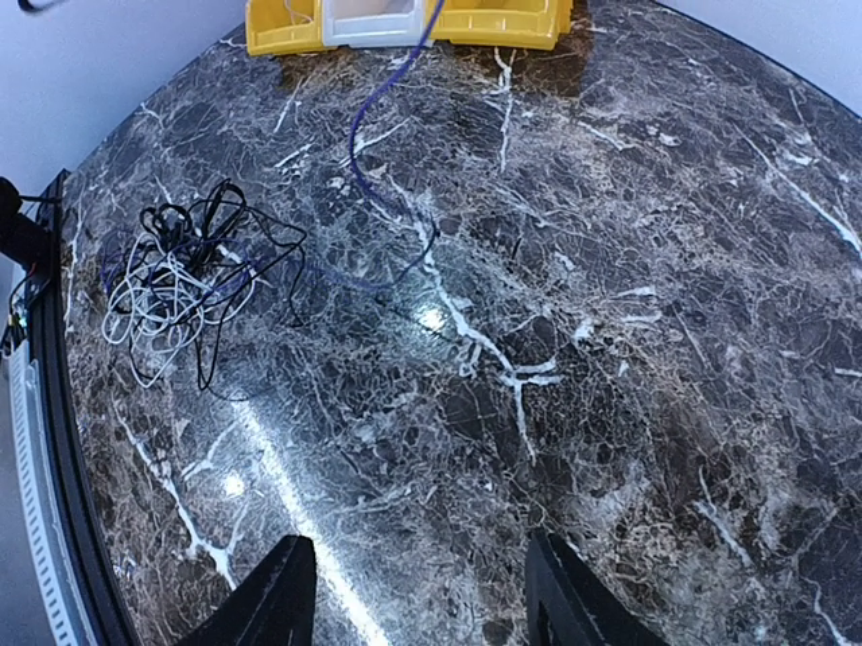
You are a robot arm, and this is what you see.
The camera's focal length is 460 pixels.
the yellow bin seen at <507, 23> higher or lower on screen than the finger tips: Higher.
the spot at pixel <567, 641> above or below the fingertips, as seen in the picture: Below.
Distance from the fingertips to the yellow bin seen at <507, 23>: 38.9 cm.
